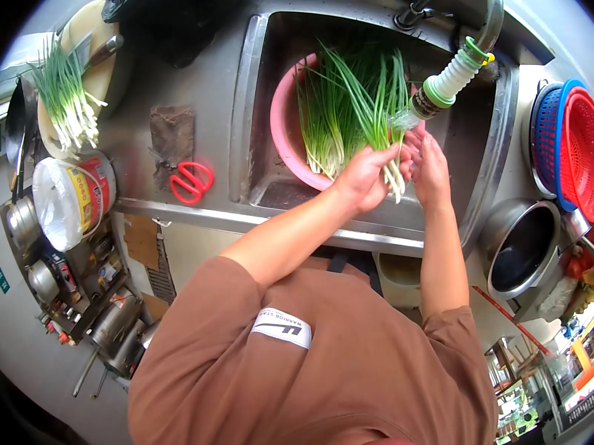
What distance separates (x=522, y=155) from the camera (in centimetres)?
35.3

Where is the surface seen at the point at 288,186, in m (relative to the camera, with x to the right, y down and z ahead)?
(-0.024, -0.096, 0.608)

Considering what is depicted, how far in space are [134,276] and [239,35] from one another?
86.08 inches

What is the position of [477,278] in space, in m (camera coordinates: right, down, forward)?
(0.521, 0.162, 0.501)

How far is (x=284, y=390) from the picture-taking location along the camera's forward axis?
157 millimetres

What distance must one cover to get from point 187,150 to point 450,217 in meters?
0.502

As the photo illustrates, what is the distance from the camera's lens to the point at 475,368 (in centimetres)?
16.7

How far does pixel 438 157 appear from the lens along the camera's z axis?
33.3 centimetres

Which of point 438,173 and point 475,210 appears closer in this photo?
point 438,173

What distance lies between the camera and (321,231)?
0.342 m

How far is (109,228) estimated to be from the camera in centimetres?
142.2

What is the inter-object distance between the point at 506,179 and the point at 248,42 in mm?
671

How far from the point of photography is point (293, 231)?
0.320 metres

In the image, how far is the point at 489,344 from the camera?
5.589 ft

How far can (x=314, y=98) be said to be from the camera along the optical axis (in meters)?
0.463

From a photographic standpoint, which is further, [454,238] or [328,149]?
[328,149]

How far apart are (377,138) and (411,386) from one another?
0.340 meters

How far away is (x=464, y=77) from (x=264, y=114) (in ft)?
1.432

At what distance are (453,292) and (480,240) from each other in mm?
260

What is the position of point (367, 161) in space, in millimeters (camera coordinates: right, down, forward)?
(102, -90, 315)
